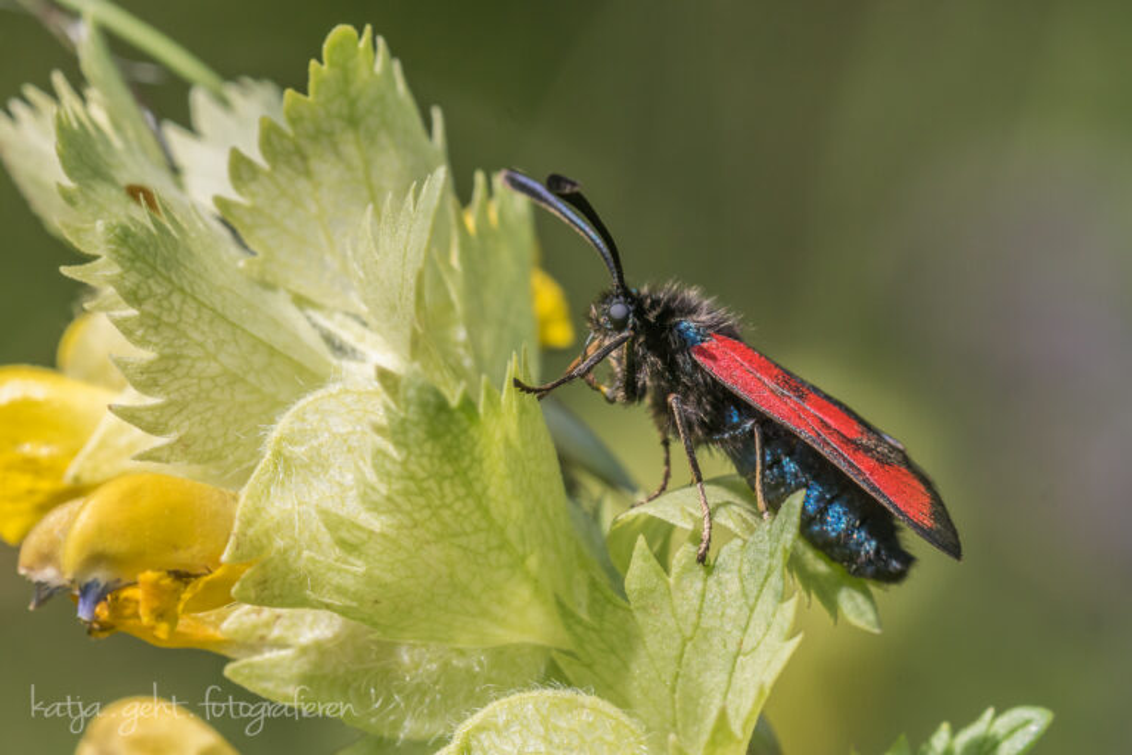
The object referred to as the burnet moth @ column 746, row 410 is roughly 26 mm long.
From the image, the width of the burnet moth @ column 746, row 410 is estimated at 8 mm.
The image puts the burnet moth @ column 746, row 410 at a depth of 72 mm.
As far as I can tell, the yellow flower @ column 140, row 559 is 60 mm from the camera.
